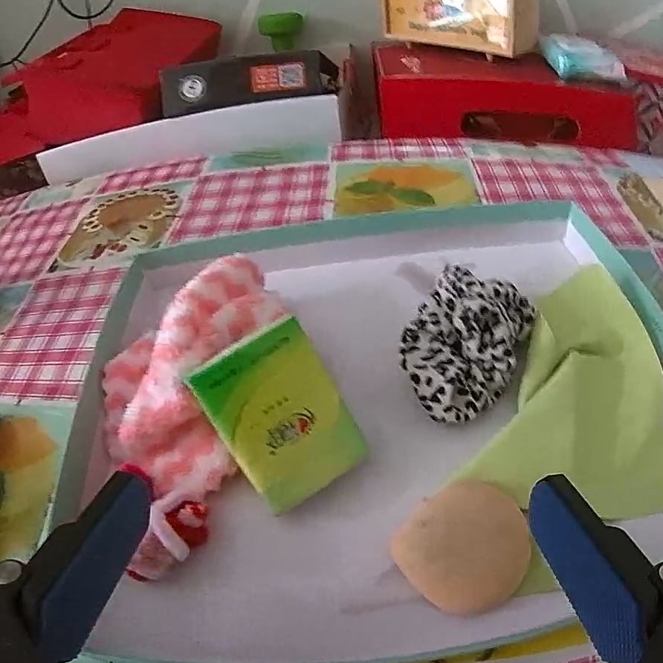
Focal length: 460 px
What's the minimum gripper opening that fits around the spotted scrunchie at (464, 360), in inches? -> 2.1 in.
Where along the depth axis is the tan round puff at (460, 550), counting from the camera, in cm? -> 14.2 cm.
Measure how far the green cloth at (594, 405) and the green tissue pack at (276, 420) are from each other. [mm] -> 139 mm.
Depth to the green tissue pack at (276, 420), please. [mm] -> 162 mm.
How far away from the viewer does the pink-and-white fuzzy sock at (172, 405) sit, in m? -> 0.174 m.
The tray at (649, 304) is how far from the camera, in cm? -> 20.1 cm.
